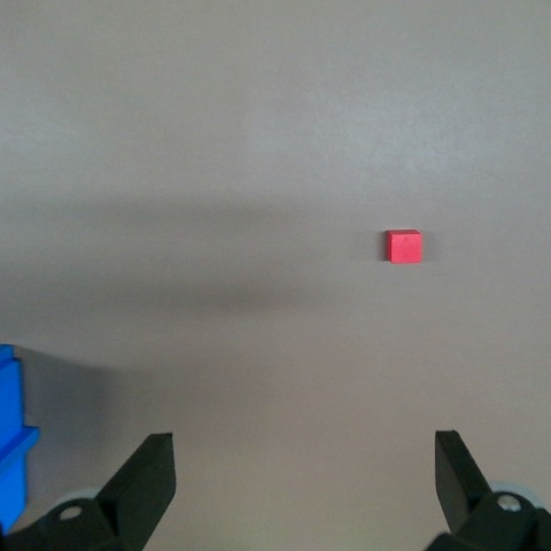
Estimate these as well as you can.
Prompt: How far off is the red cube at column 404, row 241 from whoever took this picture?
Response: 51.8 centimeters

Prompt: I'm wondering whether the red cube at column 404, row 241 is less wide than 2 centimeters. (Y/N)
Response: N

